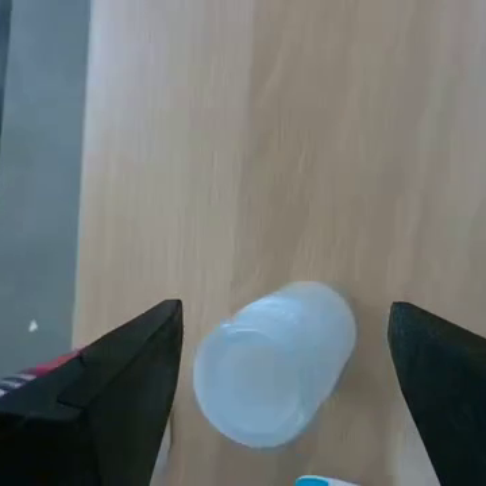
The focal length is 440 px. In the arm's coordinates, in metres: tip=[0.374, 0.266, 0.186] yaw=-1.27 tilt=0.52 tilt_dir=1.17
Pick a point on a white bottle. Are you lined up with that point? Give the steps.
White bottle: pixel (272, 358)
Spot straight below the gripper: (295, 322)
Gap right in the image: about -0.002 m
Gap up in the image: about -0.007 m
Image right, in the arm's axes = (cos(yaw), sin(yaw)) = (cos(-1.27), sin(-1.27)) = (0.296, -0.955)
Image up, in the arm's axes = (-sin(yaw), cos(yaw)) = (0.955, 0.296)
Move = gap right * image right + gap up * image up = -0.002 * (0.296, -0.955) + (-0.007) * (0.955, 0.296) = (-0.007, 0.000) m
Goal = tip + move = (0.374, 0.266) + (-0.007, 0.000) = (0.367, 0.266) m
Length of the move = sqrt((-0.007)^2 + 0.000^2) = 0.007 m
Lined up (within 0.02 m)? 0.007 < 0.02, so yes
